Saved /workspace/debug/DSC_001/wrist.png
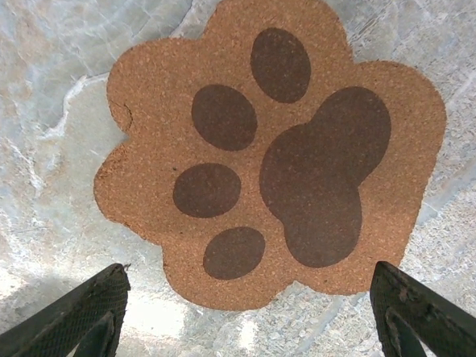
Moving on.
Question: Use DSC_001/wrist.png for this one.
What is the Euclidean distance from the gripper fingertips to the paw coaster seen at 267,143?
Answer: I'd put it at 4.5 cm.

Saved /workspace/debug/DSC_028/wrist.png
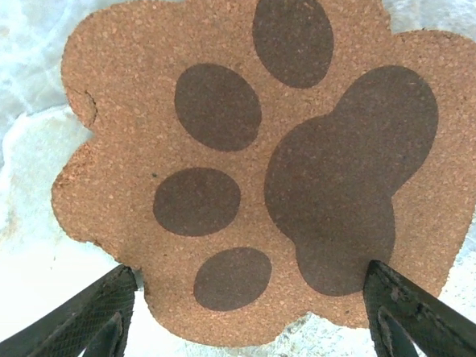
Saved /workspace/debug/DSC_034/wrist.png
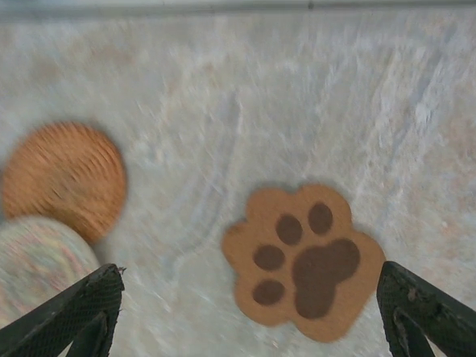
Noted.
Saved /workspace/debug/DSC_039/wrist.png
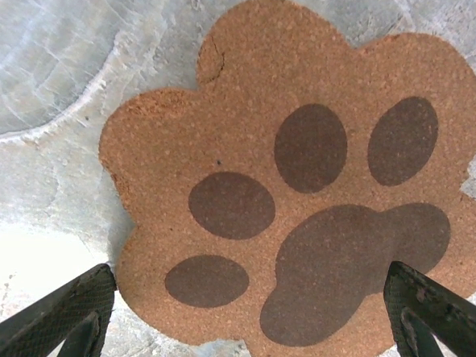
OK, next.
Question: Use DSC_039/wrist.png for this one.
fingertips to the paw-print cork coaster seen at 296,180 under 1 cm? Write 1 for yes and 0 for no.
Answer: 0

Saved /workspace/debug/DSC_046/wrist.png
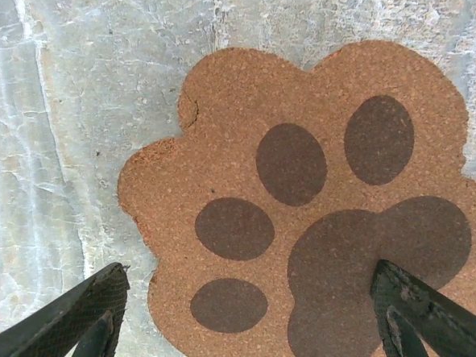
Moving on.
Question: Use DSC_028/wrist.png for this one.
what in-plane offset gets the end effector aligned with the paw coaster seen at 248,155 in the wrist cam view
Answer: Go 0.1 cm left and 3.7 cm up.

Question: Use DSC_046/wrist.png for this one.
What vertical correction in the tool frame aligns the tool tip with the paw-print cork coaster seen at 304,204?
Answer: Should be 2.0 cm up.

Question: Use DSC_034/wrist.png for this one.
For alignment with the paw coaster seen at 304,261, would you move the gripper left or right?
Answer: From what I can see, right.

